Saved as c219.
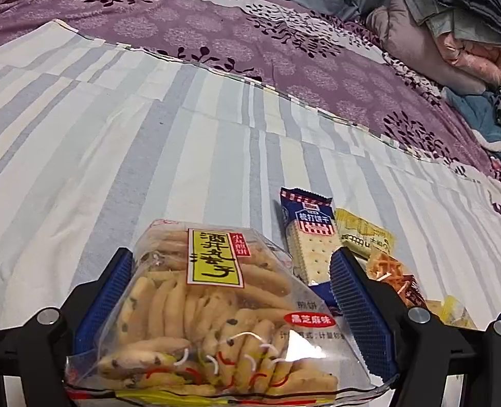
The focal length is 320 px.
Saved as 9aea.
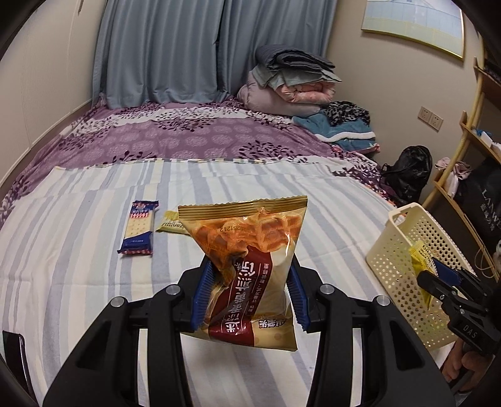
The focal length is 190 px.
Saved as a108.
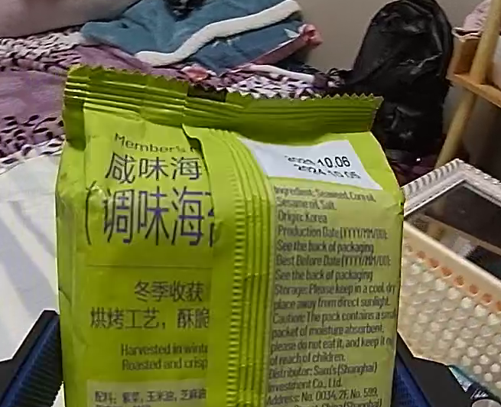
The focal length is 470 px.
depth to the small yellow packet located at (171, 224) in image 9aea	11.9in
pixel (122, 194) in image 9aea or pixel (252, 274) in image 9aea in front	pixel (252, 274) in image 9aea
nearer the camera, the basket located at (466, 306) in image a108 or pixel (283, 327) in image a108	pixel (283, 327) in image a108
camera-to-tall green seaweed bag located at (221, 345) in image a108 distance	3.4in
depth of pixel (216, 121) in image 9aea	38.8in
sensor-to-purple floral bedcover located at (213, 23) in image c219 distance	28.0in
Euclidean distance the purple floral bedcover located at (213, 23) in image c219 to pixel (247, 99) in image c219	13.8in
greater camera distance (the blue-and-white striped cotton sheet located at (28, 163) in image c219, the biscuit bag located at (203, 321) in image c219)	the blue-and-white striped cotton sheet
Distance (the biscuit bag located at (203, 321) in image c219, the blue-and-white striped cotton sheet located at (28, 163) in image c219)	9.5in
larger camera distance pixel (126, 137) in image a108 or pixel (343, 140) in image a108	pixel (343, 140) in image a108
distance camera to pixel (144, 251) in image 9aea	10.0in
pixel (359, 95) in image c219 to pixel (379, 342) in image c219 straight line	30.9in
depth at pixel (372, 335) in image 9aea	2.1in
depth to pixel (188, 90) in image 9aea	46.4in
